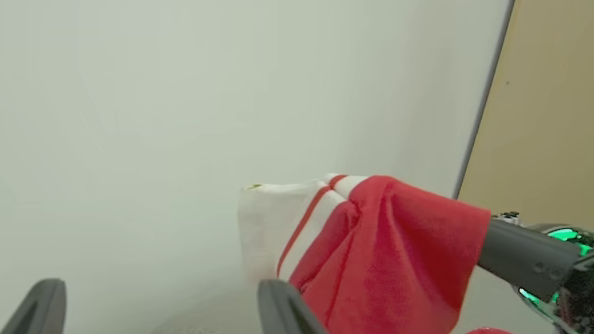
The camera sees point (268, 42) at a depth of 106 cm.
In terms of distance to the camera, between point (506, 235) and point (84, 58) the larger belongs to point (84, 58).
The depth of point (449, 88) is 188 cm.
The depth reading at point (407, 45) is 155 cm.
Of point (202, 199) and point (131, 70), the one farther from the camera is point (202, 199).
